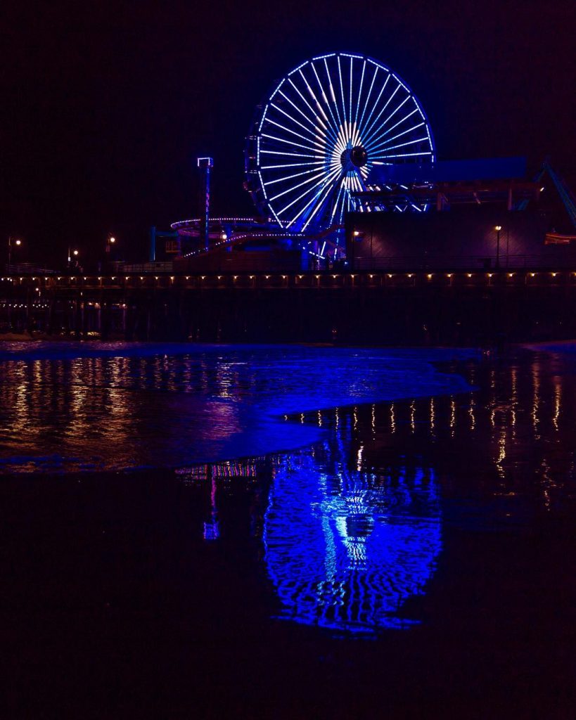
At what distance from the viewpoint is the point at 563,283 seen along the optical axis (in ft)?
179

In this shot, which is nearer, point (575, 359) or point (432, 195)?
point (575, 359)

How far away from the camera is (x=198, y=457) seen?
11211 mm

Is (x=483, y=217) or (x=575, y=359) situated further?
(x=483, y=217)

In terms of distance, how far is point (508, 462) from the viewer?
10.9m

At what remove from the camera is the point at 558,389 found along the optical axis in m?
22.0

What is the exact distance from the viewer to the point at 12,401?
18.4 metres

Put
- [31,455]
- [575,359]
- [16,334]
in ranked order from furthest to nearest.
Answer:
[16,334] → [575,359] → [31,455]

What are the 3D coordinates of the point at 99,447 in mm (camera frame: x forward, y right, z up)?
(11891, -2681, -1246)

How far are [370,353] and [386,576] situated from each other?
3832 cm

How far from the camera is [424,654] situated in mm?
4434

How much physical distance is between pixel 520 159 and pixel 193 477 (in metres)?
56.6

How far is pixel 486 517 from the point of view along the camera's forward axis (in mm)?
7699

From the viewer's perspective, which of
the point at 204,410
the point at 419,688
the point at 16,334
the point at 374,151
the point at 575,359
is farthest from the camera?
the point at 16,334

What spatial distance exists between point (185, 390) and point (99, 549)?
14.8 meters

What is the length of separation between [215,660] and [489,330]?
5369 centimetres

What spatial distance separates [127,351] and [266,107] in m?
21.2

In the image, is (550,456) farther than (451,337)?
No

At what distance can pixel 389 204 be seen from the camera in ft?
210

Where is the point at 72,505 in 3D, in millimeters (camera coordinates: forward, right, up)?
(8164, -2109, -1419)

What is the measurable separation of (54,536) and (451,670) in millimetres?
3850

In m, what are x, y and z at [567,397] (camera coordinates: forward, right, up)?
(19.72, 6.59, -0.89)

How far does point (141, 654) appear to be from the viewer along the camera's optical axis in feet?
14.5
